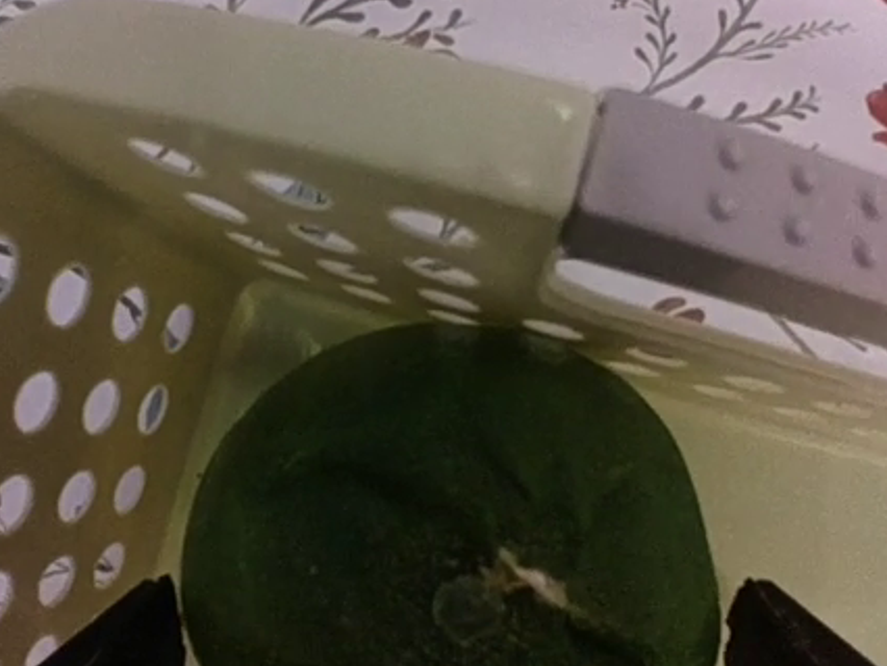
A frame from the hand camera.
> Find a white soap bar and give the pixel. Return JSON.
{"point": null}
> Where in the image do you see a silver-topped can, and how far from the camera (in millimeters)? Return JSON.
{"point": null, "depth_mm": null}
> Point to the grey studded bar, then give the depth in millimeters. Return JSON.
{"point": [833, 246], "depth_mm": 50}
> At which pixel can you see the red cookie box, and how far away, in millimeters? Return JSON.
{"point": null, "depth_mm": null}
